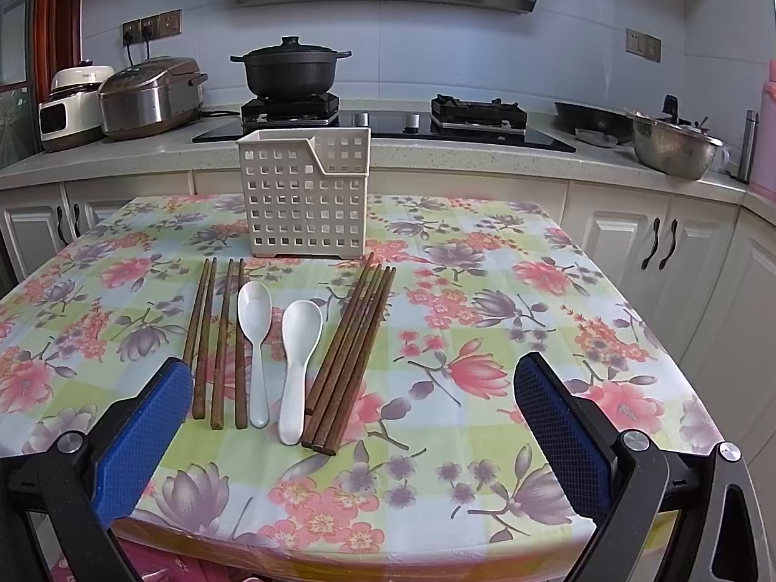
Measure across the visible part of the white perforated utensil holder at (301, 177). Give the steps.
True size: about 14.1 cm
Edges: (244, 192), (366, 192)
Apparent size = 366 - 244 = 122 px
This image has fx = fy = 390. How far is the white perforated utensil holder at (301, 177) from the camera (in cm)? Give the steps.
Depth = focal length * true size / apparent size = 390 * 14.1 / 122 = 45.1 cm
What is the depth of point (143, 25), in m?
1.045
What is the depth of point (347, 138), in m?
0.473
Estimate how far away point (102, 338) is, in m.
0.319
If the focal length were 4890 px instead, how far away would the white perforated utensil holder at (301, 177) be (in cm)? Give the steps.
Depth = focal length * true size / apparent size = 4890 * 14.1 / 122 = 565.2 cm
